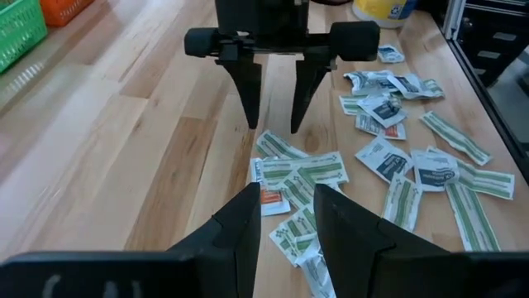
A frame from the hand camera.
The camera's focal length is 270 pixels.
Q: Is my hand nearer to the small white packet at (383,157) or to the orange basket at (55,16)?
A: small white packet
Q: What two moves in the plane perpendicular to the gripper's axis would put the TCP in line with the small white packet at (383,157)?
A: right by 4.7 inches and down by 2.1 inches
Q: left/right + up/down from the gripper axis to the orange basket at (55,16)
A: left by 12.0 inches and up by 4.1 inches
